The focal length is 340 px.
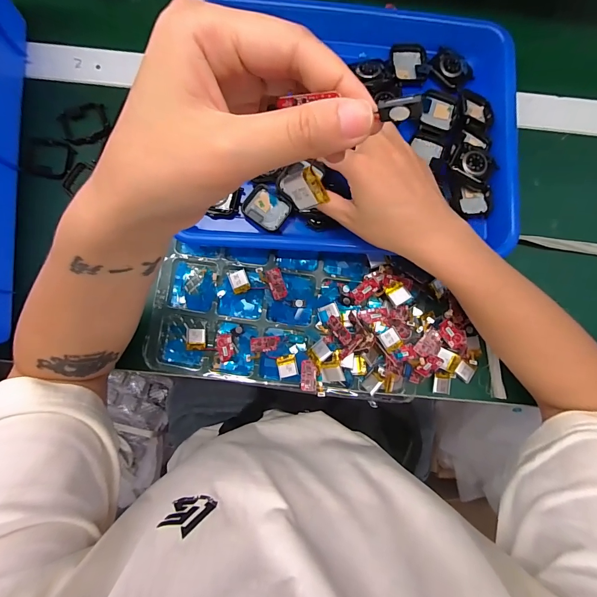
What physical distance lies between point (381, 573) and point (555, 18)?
195.3 cm

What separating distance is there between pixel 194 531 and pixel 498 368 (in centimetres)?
30.1

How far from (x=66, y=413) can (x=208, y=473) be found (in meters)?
0.11

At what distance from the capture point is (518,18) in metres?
1.39

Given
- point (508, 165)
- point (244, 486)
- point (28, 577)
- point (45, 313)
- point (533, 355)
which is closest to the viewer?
point (28, 577)

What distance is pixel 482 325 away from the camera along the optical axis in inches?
11.67

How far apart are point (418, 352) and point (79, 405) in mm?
286

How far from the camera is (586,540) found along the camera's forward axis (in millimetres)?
202

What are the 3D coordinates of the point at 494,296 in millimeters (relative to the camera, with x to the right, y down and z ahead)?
(157, -2, 274)

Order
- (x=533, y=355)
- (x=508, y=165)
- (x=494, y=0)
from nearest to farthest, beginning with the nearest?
(x=533, y=355) < (x=508, y=165) < (x=494, y=0)

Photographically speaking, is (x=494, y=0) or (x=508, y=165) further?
(x=494, y=0)

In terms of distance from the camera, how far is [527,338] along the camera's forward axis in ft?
0.91

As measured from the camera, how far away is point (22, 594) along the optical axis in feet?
0.54

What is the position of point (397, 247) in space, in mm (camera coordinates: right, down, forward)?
(78, -40, 269)

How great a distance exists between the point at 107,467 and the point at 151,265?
0.545ft

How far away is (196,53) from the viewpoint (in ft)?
0.38

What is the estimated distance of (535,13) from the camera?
1361 millimetres

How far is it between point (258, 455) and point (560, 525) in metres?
0.22

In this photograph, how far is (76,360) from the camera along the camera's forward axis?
0.804 ft

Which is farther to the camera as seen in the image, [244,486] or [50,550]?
[244,486]

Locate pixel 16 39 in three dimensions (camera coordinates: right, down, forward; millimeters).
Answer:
(-279, -257, 338)

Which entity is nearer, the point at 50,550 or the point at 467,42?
the point at 50,550

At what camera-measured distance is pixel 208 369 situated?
32.8cm
